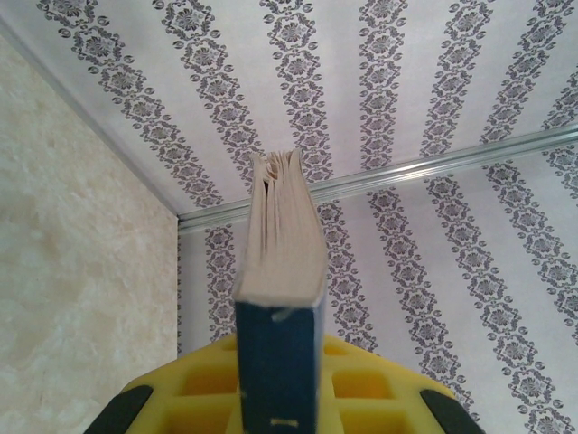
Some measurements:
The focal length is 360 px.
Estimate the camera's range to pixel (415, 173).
Roughly 82.4 centimetres.
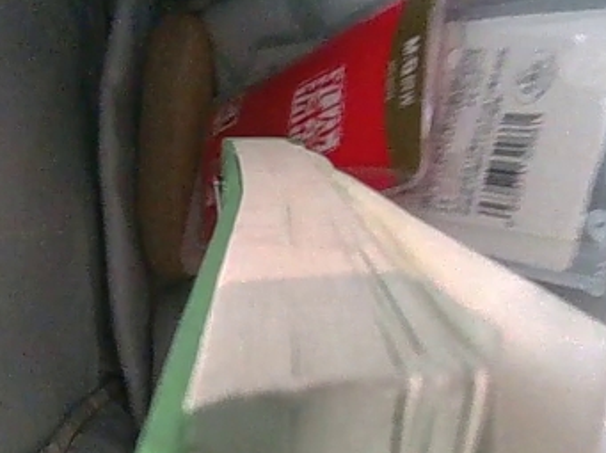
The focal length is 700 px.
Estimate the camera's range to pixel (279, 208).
Roughly 8.1 centimetres.
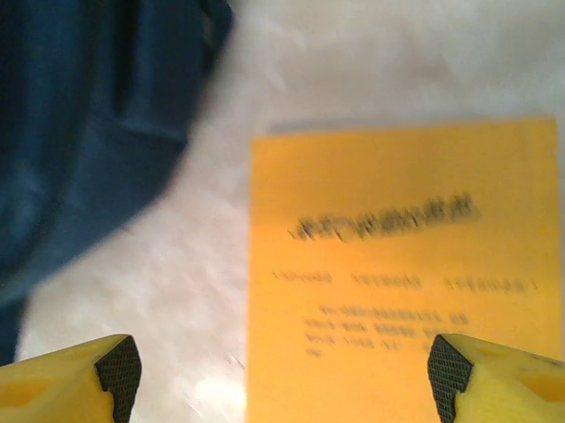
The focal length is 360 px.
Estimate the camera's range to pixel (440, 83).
Roughly 18.3 centimetres.
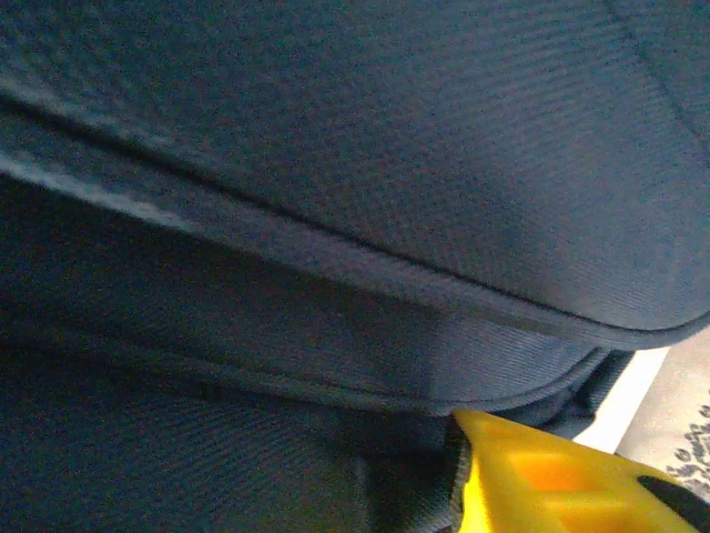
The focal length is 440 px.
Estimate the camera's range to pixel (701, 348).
Roughly 51.6 centimetres.
